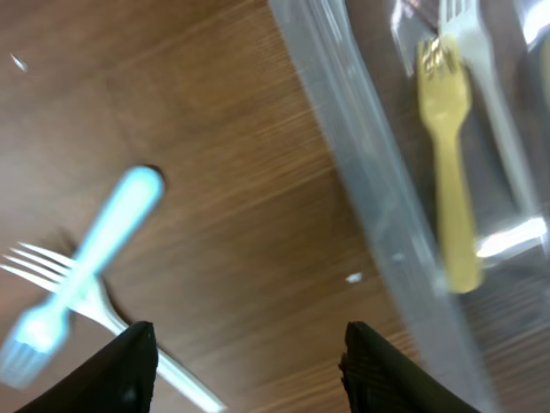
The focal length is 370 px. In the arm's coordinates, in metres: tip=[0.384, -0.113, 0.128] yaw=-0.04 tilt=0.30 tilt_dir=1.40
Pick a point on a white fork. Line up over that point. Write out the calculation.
White fork: pixel (53, 265)
Spot straight below the gripper: (243, 224)
Gap right in the image ≈ -0.118 m
Gap up in the image ≈ -0.026 m
Image right, in the arm's axes = (cos(yaw), sin(yaw)) = (cos(-0.04), sin(-0.04)) = (0.999, -0.040)
Image up, in the arm's axes = (-sin(yaw), cos(yaw)) = (0.040, 0.999)
Move = gap right × image right + gap up × image up = -0.118 × (0.999, -0.040) + (-0.026) × (0.040, 0.999) = (-0.119, -0.021) m
New position = tip + move = (0.384, -0.113) + (-0.119, -0.021) = (0.265, -0.134) m
Length of the move = √((-0.119)² + (-0.021)²) = 0.121 m
Lined up already (within 0.02 m)? 0.121 ≥ 0.02, so no
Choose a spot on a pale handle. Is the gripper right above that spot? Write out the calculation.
Pale handle: pixel (455, 213)
Spot straight below the gripper: (243, 224)
Gap right in the image ≈ 0.139 m
Gap up in the image ≈ 0.006 m
Image right, in the arm's axes = (cos(yaw), sin(yaw)) = (cos(-0.04), sin(-0.04)) = (0.999, -0.040)
Image up, in the arm's axes = (-sin(yaw), cos(yaw)) = (0.040, 0.999)
Move = gap right × image right + gap up × image up = 0.139 × (0.999, -0.040) + 0.006 × (0.040, 0.999) = (0.139, 0.000) m
New position = tip + move = (0.384, -0.113) + (0.139, 0.000) = (0.523, -0.113) m
Length of the move = √(0.139² + 0.000²) = 0.139 m
Lined up (within 0.02 m)? 0.139 ≥ 0.02, so no
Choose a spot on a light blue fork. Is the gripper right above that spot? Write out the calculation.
Light blue fork: pixel (38, 334)
Spot straight below the gripper: (243, 224)
Gap right in the image ≈ -0.132 m
Gap up in the image ≈ -0.072 m
Image right, in the arm's axes = (cos(yaw), sin(yaw)) = (cos(-0.04), sin(-0.04)) = (0.999, -0.040)
Image up, in the arm's axes = (-sin(yaw), cos(yaw)) = (0.040, 0.999)
Move = gap right × image right + gap up × image up = -0.132 × (0.999, -0.040) + (-0.072) × (0.040, 0.999) = (-0.135, -0.067) m
New position = tip + move = (0.384, -0.113) + (-0.135, -0.067) = (0.249, -0.180) m
Length of the move = √((-0.135)² + (-0.067)²) = 0.151 m
Lined up (within 0.02 m)? 0.151 ≥ 0.02, so no
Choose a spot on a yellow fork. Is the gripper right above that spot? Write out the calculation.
Yellow fork: pixel (445, 101)
Spot straight below the gripper: (243, 224)
Gap right in the image ≈ 0.122 m
Gap up in the image ≈ 0.077 m
Image right, in the arm's axes = (cos(yaw), sin(yaw)) = (cos(-0.04), sin(-0.04)) = (0.999, -0.040)
Image up, in the arm's axes = (-sin(yaw), cos(yaw)) = (0.040, 0.999)
Move = gap right × image right + gap up × image up = 0.122 × (0.999, -0.040) + 0.077 × (0.040, 0.999) = (0.125, 0.072) m
New position = tip + move = (0.384, -0.113) + (0.125, 0.072) = (0.509, -0.041) m
Length of the move = √(0.125² + 0.072²) = 0.144 m
Lined up (within 0.02 m)? 0.144 ≥ 0.02, so no
